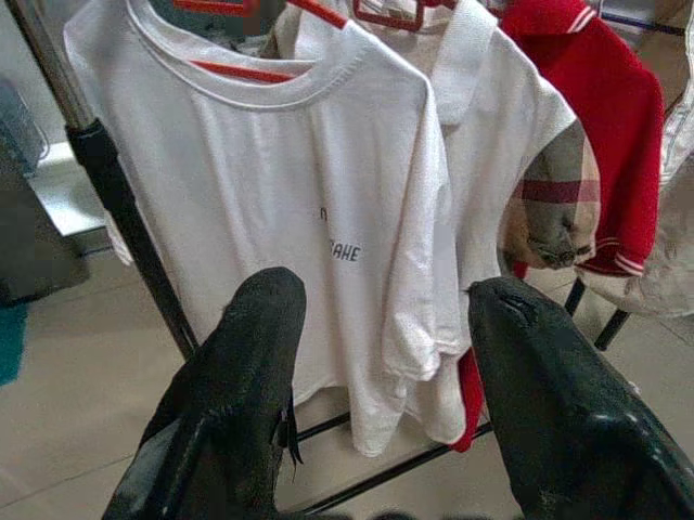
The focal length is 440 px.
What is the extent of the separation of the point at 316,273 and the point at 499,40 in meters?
0.27

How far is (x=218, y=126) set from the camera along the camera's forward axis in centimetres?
38.2

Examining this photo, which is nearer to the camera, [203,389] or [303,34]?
[203,389]

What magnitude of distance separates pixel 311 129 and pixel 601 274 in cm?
32.9

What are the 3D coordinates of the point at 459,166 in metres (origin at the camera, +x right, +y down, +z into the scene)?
(0.106, -0.093, 0.425)

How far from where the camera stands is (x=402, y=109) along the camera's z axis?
0.33 meters

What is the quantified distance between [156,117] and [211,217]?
0.11m

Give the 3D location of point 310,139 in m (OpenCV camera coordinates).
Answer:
(-0.032, -0.103, 0.368)

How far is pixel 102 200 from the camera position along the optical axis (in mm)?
375

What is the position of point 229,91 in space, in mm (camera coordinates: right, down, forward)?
(-99, -140, 360)

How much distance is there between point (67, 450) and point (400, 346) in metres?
0.81

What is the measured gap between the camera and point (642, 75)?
0.36 metres

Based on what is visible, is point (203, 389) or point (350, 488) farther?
point (350, 488)

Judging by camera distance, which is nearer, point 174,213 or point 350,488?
point 174,213

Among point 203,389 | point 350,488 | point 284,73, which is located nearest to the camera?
point 203,389

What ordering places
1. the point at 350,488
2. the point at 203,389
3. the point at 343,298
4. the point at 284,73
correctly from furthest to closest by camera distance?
the point at 350,488, the point at 343,298, the point at 284,73, the point at 203,389

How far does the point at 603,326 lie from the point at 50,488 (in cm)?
123.0

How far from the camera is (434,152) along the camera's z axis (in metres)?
0.34

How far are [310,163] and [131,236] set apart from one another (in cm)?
18.0

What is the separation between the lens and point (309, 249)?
1.449ft

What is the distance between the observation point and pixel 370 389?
535mm

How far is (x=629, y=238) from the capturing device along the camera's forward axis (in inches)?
16.32

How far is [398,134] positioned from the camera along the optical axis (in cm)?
33.8
